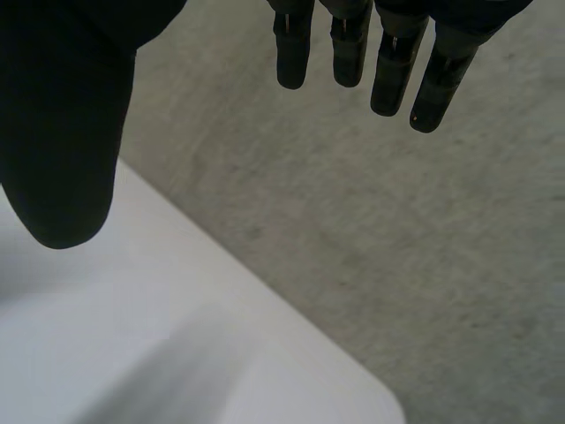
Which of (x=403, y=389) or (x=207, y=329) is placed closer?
(x=207, y=329)

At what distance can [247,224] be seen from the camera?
721 mm

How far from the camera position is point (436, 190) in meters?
0.626

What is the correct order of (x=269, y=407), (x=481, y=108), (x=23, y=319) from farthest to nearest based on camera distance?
(x=481, y=108) > (x=269, y=407) > (x=23, y=319)

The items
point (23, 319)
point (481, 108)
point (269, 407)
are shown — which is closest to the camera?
point (23, 319)

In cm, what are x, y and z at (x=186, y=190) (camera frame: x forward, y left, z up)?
(74.3, 19.7, 4.0)

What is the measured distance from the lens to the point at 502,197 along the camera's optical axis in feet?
1.976

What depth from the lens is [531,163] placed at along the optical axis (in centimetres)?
58.5

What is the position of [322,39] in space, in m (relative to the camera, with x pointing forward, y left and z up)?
(0.637, -0.080, 0.313)

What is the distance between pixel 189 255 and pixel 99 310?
232 mm

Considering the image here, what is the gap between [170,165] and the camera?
0.744m

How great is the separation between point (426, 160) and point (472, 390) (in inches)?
17.70

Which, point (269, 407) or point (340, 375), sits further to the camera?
point (340, 375)

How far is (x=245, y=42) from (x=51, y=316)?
1.843 ft

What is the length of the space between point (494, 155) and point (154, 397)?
0.625m

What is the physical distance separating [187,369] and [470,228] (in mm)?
523

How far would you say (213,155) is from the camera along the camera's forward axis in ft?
2.357

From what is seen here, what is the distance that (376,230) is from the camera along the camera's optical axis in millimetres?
661

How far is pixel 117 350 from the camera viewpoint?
373 millimetres

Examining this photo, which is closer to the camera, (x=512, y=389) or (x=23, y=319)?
(x=23, y=319)

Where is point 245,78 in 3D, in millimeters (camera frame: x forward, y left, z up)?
(680, 66, 256)

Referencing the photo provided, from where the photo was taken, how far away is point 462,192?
2.024 ft

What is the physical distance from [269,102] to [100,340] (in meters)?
0.495
